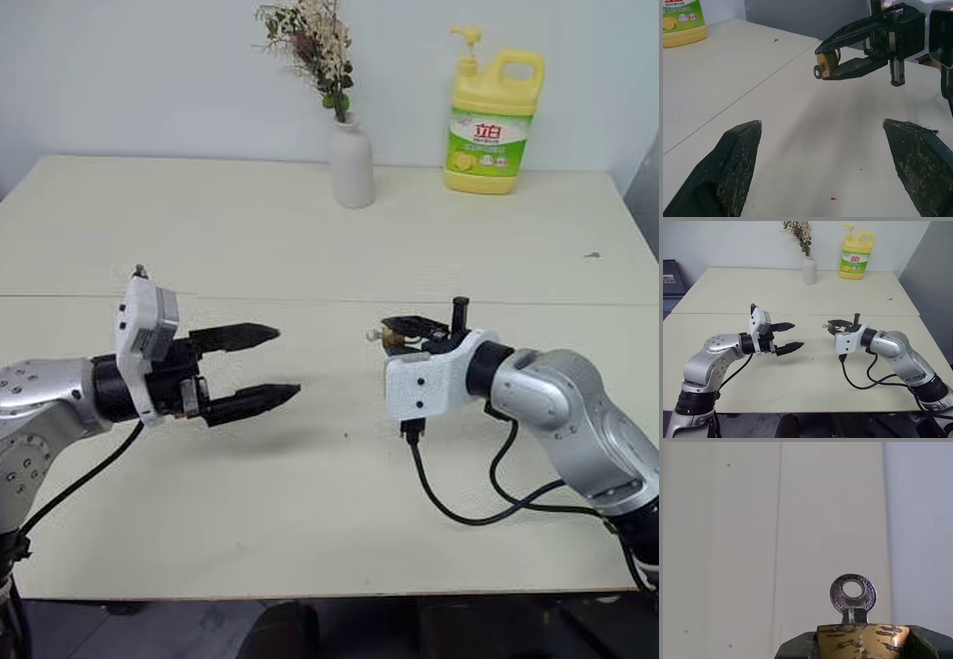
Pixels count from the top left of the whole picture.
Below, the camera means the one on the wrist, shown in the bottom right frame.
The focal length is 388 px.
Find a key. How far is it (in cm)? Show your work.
Pixel: (853, 596)
Edges: (830, 598), (876, 598)
Size in the image = 876 - 830 = 46 px
Real size: about 1.3 cm
Distance = focal length * real size / size in the image = 388 * 1.3 / 46 = 11.0 cm
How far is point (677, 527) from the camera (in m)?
0.241
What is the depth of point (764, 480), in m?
0.349
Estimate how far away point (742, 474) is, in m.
0.317
